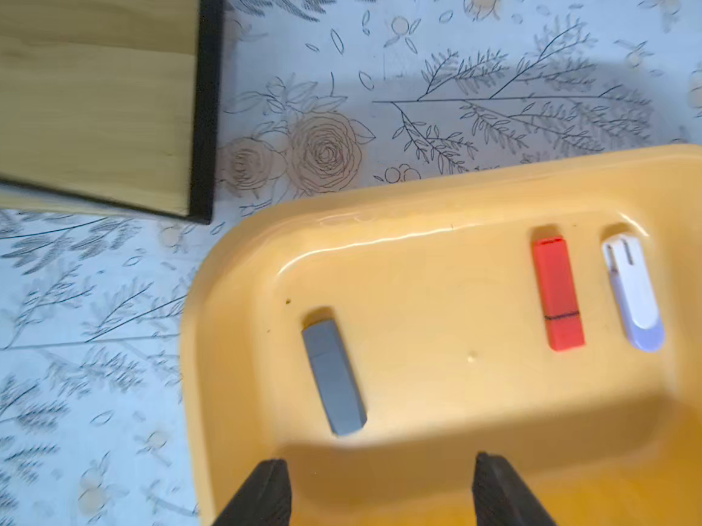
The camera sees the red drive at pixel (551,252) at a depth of twenty-one centimetres.
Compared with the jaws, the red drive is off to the right.
